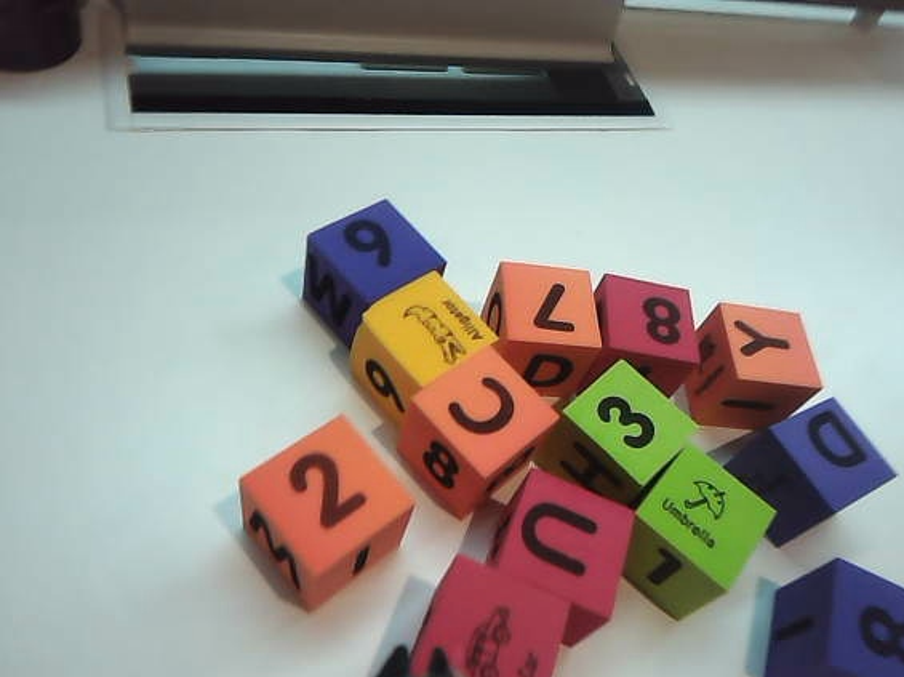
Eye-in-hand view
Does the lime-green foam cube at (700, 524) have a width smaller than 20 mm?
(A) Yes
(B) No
B
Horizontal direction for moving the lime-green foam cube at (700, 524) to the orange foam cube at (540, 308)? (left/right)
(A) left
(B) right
A
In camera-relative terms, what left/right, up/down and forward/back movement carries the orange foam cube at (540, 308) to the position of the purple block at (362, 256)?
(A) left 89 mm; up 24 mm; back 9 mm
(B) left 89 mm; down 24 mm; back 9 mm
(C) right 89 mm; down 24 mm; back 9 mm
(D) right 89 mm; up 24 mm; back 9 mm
A
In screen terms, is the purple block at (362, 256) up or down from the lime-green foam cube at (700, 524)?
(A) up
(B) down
A
